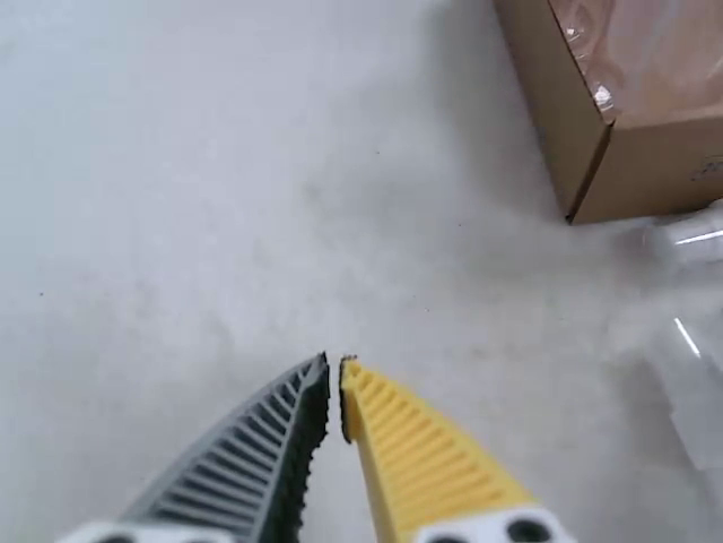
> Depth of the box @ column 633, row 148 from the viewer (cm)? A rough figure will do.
17 cm
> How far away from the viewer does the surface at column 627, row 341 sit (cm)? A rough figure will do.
18 cm
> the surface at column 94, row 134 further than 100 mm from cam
yes
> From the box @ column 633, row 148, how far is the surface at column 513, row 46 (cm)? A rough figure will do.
11 cm
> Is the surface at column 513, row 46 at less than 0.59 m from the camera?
yes
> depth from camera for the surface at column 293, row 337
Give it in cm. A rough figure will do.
19 cm
